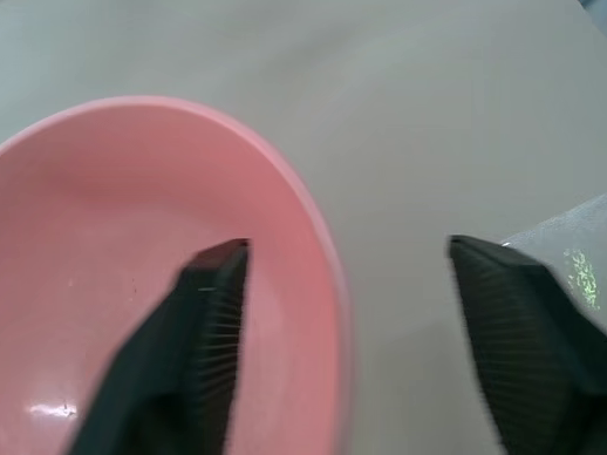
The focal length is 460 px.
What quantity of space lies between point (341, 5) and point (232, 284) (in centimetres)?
14.2

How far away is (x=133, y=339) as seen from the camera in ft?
0.23

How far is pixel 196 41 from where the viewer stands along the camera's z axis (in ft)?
0.64

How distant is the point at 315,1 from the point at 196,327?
159 mm

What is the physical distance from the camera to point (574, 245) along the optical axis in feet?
0.44

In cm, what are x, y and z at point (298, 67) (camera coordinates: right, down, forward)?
(-0.2, -6.1, 17.5)

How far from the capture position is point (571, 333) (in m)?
0.07

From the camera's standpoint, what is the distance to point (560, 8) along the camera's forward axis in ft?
0.52

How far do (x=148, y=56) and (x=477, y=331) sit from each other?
0.18 meters

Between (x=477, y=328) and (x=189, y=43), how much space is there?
0.17 m

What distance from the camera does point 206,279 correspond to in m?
0.08

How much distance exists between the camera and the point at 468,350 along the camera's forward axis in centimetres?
8.9

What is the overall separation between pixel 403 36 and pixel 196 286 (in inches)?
5.31

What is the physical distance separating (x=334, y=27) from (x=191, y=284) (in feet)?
0.45

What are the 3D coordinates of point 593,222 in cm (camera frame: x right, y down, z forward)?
(8.6, -0.2, 13.5)

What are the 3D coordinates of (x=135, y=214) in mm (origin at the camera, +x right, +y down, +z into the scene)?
(-56, -4, 154)

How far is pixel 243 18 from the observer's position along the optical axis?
192mm

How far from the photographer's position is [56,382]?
0.506 ft
